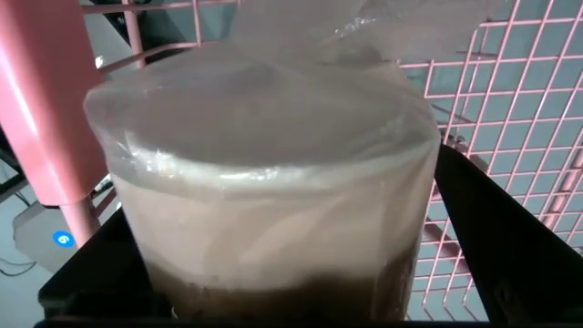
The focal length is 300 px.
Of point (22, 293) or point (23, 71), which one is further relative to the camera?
point (22, 293)

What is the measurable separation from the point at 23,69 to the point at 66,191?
31 mm

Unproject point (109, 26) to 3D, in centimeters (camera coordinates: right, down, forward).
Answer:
(-29.4, -22.8, 50.0)

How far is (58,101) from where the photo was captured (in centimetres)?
7.7

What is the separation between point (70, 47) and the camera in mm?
82

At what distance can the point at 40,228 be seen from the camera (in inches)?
27.58

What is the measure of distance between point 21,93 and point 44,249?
879 millimetres

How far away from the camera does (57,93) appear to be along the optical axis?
0.077 metres

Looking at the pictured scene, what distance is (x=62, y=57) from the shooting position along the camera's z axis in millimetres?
79

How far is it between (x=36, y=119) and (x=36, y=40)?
0.019 m

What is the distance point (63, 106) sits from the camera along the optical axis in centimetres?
7.8

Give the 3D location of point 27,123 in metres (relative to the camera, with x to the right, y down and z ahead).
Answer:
(-0.063, -0.010, 0.073)

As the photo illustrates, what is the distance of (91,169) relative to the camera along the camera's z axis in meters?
0.086

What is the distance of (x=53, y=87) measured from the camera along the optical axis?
0.076m

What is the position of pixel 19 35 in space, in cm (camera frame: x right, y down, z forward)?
(-6.1, -3.0, 7.0)

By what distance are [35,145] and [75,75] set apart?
22mm

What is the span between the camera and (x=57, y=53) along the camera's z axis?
0.078 meters

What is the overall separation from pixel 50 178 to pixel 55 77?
26mm
